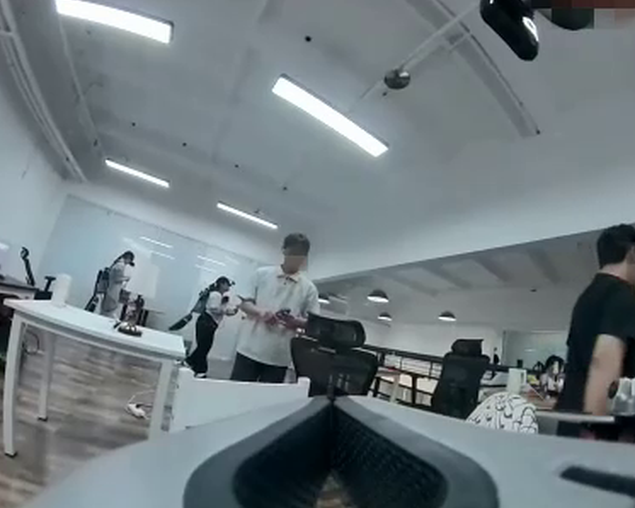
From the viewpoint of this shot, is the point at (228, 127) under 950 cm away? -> yes
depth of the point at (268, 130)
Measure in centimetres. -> Looks like 382.2 cm.
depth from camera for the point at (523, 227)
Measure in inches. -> Approximately 84.6 in.
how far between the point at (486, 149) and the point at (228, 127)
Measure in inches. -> That's roughly 148.1 in.
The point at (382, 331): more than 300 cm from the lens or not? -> yes
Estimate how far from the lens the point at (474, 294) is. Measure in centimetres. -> Approximately 567.0 cm.
